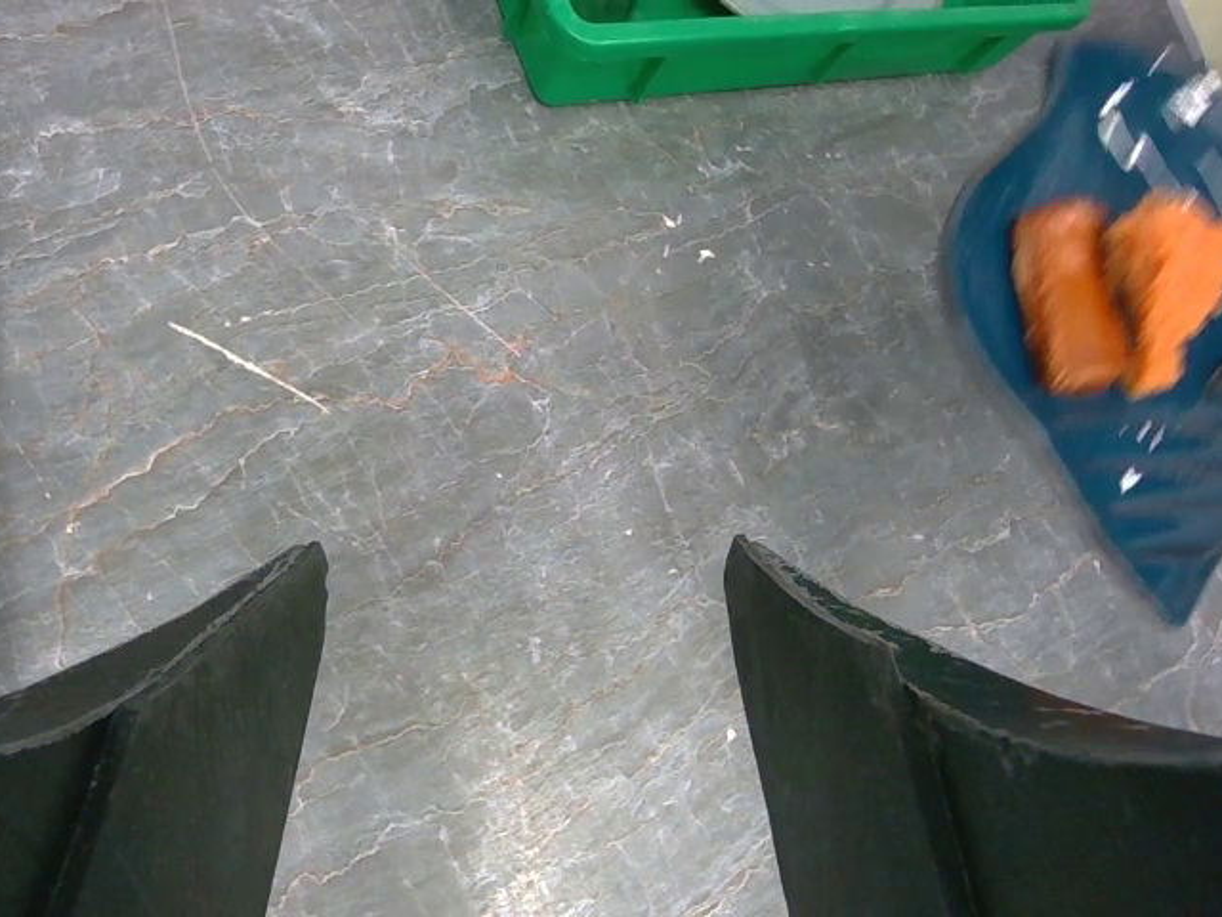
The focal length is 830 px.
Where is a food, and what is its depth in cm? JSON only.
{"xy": [1079, 342], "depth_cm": 28.0}
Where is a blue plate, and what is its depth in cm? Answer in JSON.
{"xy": [1169, 457], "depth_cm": 28.8}
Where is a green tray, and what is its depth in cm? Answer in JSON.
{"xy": [684, 48], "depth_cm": 37.9}
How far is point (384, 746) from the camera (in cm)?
30.5
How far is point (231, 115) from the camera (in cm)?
35.7
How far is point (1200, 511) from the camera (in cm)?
28.4
